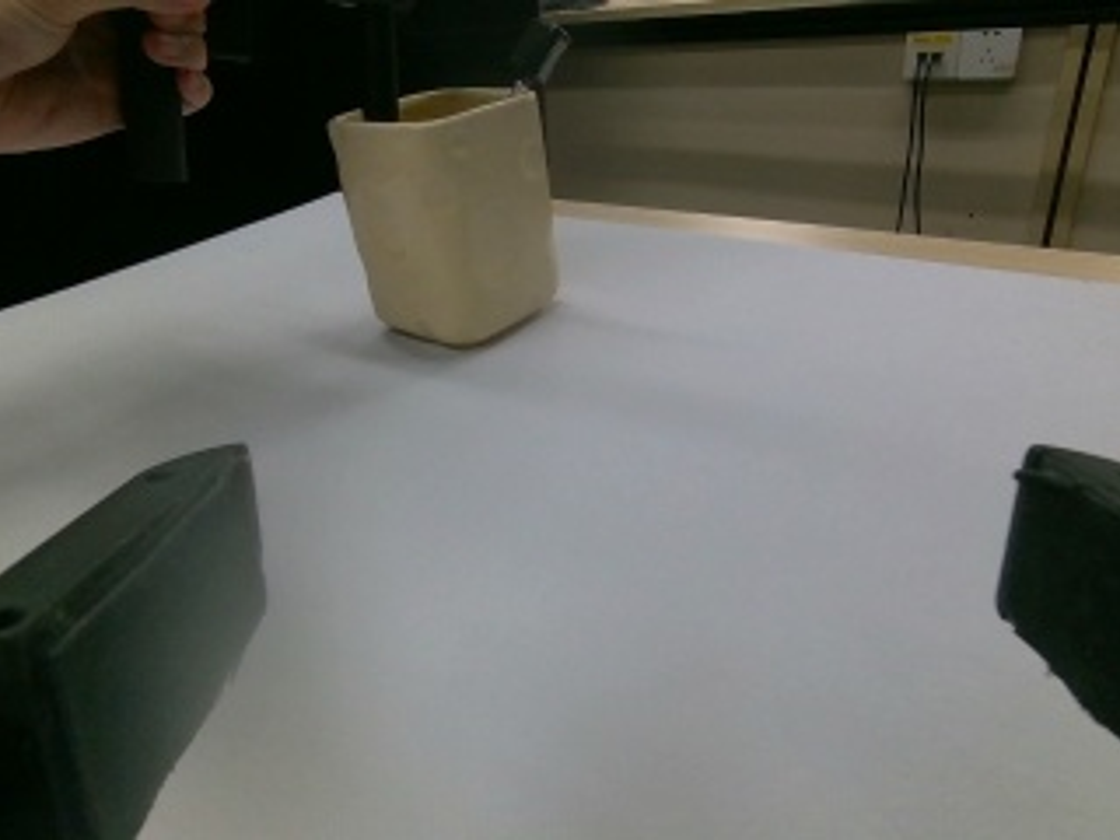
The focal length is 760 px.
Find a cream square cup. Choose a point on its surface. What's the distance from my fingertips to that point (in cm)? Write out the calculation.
Where the fingertips would meet: pixel (618, 462), depth ≈ 11.2 cm
Cream square cup: pixel (442, 176), depth ≈ 32.9 cm
Ahead = object depth − fingertip depth = 32.9 − 11.2 = 21.7 cm
Right of the fingertips ≈ -5.9 cm
Down from the fingertips ≈ -11.1 cm
Straight-line distance = √(ahead² + right² + down²) = √(21.7² + (-5.9)² + (-11.1)²) = 25.1 cm
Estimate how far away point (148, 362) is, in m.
0.414
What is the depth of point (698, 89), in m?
1.533
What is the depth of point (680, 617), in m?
0.211
